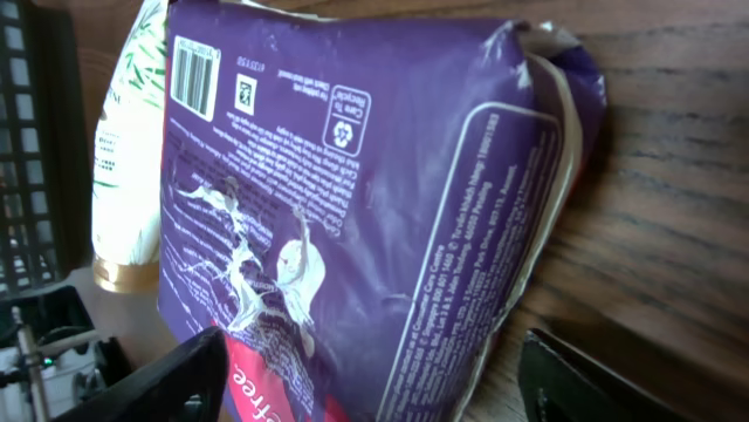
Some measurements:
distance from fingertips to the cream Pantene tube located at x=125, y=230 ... 0.245 m.
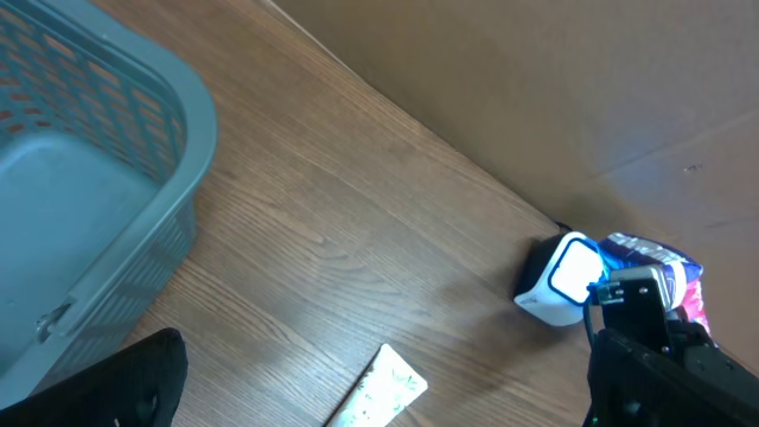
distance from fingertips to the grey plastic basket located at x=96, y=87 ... 0.345 m.
